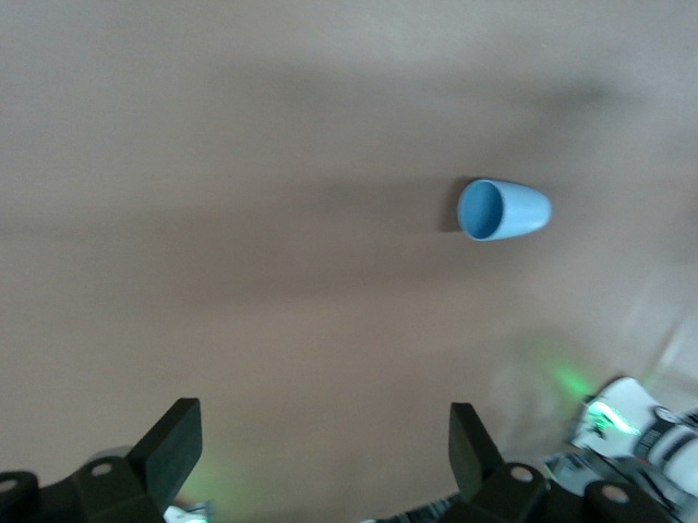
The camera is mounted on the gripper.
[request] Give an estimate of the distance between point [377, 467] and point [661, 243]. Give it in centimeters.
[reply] about 68.5 centimetres
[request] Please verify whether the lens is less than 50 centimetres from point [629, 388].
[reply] no
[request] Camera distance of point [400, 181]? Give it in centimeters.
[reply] about 51.8 centimetres
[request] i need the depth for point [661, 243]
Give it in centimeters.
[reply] about 80.1 centimetres
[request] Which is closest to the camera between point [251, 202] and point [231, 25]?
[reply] point [231, 25]
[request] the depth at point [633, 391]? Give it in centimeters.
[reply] about 97.1 centimetres
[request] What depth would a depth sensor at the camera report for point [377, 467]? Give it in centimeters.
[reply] about 77.5 centimetres
